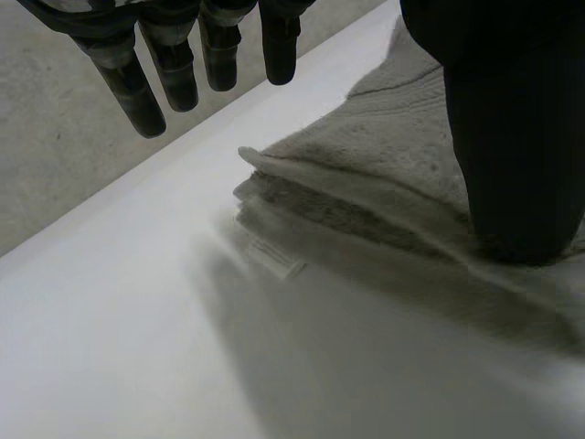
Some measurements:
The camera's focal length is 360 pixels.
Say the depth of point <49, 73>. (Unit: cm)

52.5

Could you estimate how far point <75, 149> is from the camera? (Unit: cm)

56.7

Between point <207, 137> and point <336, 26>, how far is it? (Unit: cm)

38.7

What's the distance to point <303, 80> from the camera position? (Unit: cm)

57.9

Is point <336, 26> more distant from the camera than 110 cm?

No

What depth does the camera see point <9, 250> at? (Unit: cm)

56.2

